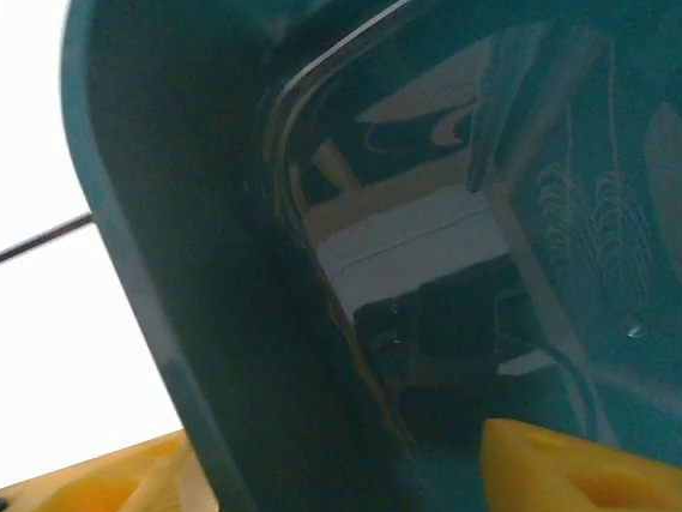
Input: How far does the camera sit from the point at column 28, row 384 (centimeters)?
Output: 15.3 centimeters
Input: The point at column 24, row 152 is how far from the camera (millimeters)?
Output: 164 millimeters
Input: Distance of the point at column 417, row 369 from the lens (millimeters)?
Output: 126 millimeters
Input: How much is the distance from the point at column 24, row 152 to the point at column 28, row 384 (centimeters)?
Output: 7.9 centimeters
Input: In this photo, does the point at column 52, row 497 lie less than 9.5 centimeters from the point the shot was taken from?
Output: yes
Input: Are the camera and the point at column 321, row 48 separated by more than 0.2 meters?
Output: no
